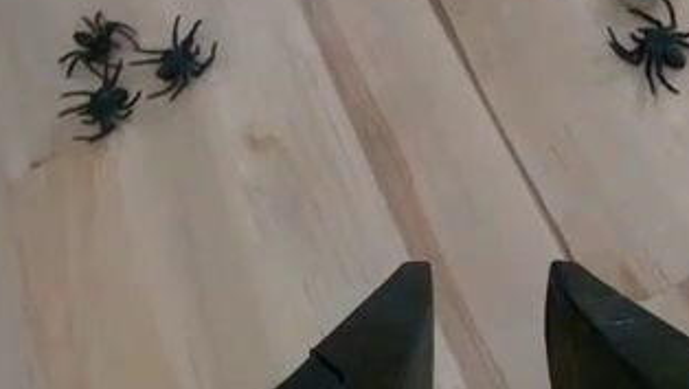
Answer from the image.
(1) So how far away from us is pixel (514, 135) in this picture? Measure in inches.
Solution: Its depth is about 9.0 in.
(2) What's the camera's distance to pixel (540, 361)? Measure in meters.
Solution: Close to 0.207 m.
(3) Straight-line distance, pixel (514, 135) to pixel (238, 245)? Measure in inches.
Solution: Roughly 4.0 in in a straight line.
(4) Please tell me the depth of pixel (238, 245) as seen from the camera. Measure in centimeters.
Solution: Estimated at 25.1 cm.
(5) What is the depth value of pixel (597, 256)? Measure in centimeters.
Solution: The depth is 21.0 cm.
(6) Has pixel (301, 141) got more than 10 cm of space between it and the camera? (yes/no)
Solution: Yes.
